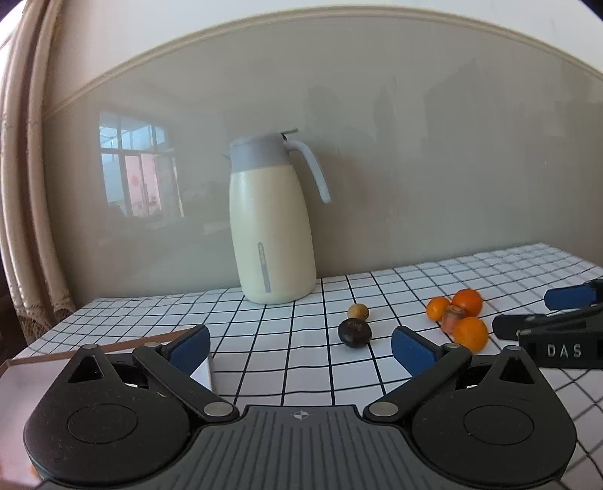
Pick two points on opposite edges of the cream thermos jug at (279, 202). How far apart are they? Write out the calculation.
True span ≈ 27.1 cm
Endpoints: (279, 133), (279, 303)
Apparent span = 303 - 133 = 170 px
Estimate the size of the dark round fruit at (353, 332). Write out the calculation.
True span ≈ 3.6 cm
Endpoints: (340, 339), (368, 325)
Apparent span = √((368 - 340)² + (339 - 325)²) = 31 px
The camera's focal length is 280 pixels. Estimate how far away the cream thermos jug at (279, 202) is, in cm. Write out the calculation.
Depth = focal length · true span / apparent span = 280 · 27.1 / 170 = 44.6 cm
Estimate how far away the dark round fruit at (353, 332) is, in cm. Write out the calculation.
Depth = focal length · true span / apparent span = 280 · 3.6 / 31 = 32.5 cm
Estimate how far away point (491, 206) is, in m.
0.518
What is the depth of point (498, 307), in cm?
32.4
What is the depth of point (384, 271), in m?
0.531
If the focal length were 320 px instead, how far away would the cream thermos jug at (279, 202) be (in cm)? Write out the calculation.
Depth = focal length · true span / apparent span = 320 · 27.1 / 170 = 51.0 cm
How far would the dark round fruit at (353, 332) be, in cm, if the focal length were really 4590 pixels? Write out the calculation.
Depth = focal length · true span / apparent span = 4590 · 3.6 / 31 = 533.0 cm
